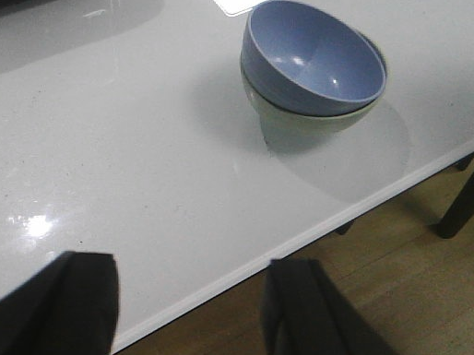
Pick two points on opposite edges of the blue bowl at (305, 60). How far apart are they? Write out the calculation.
Actual size ≈ 12.6 cm
Opposite edges: (244, 35), (381, 93)
Size in the image = sqrt((381 - 244)^2 + (93 - 35)^2) = 149 px
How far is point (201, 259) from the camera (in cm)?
37.3
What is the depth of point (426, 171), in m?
0.416
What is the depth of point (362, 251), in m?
1.195
